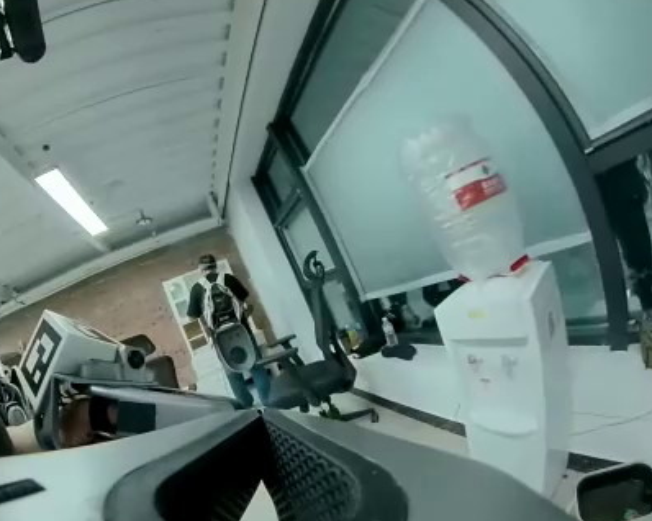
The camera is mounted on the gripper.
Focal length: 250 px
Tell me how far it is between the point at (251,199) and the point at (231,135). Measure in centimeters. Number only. 90.6
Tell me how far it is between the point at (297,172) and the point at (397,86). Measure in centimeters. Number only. 117.1
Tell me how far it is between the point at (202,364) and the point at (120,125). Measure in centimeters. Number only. 273.2
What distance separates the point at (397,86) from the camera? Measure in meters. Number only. 1.216
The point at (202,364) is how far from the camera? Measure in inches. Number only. 103.7
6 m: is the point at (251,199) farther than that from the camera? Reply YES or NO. NO
